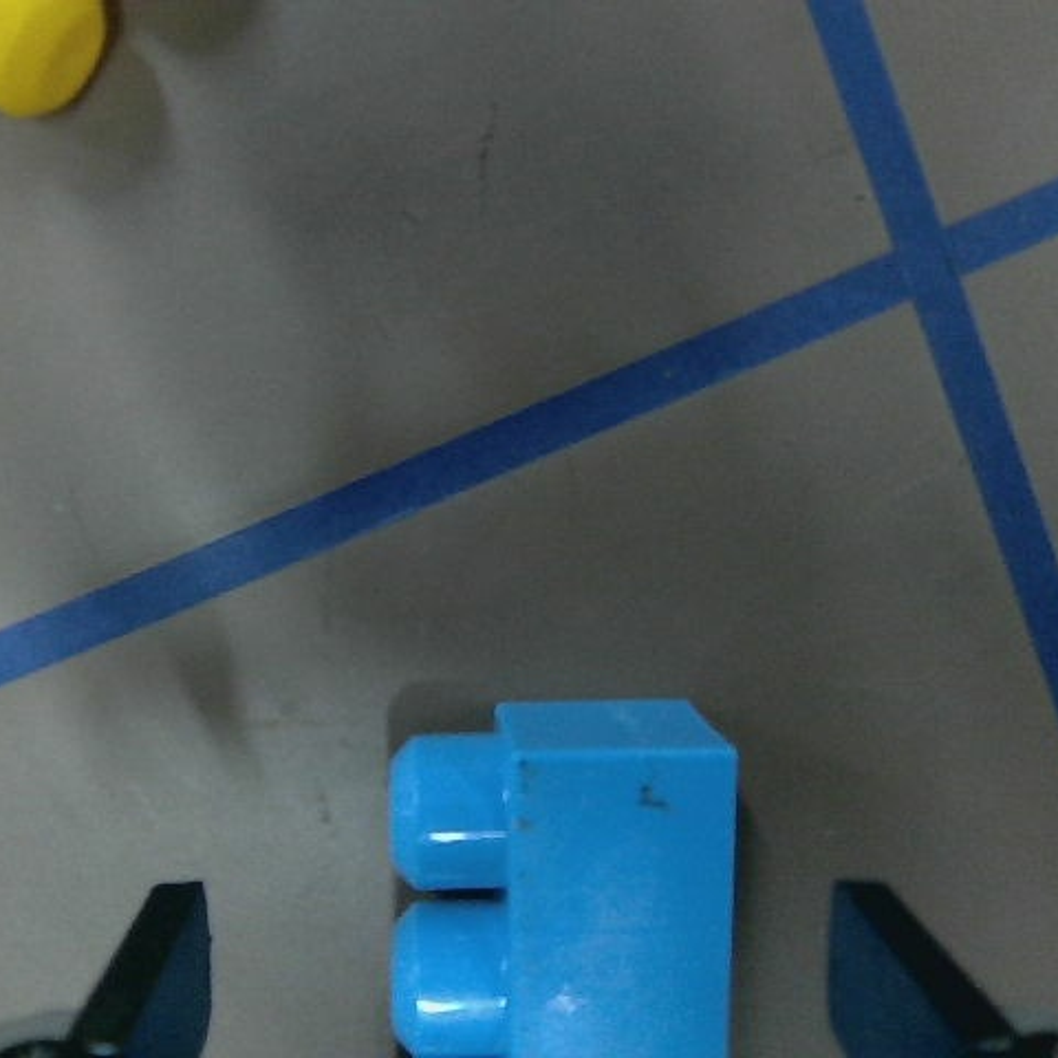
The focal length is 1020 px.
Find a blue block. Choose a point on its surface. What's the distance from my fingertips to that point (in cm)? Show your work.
Where the fingertips would meet: pixel (525, 899), depth ≈ 16.0 cm
Blue block: pixel (589, 810), depth ≈ 16.9 cm
Forward = object depth - fingertip depth = 16.9 - 16.0 = 0.9 cm
Right of the fingertips ≈ 1.1 cm
Down from the fingertips ≈ -1.2 cm
Straight-line distance = sqrt(forward^2 + right^2 + down^2) = sqrt(0.9^2 + 1.1^2 + (-1.2)^2) = 1.9 cm
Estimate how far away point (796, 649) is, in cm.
19.9
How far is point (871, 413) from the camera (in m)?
0.195
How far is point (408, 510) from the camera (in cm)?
19.3
